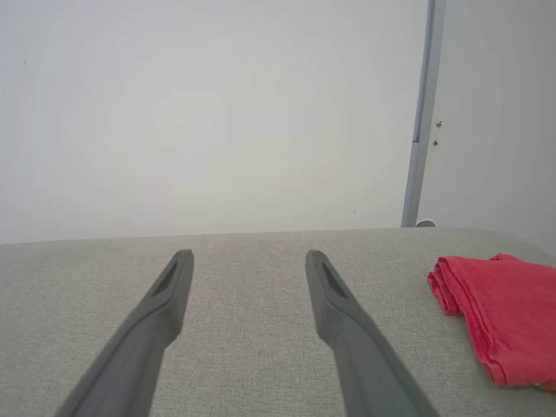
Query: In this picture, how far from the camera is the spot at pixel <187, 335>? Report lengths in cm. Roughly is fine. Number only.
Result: 27
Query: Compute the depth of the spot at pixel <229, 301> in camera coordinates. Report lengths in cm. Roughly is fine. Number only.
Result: 31
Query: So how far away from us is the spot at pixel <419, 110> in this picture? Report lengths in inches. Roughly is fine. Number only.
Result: 23
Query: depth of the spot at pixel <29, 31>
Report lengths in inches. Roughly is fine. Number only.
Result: 18
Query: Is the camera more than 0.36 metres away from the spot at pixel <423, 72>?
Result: yep
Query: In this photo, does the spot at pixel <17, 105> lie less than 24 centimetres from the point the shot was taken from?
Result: nope
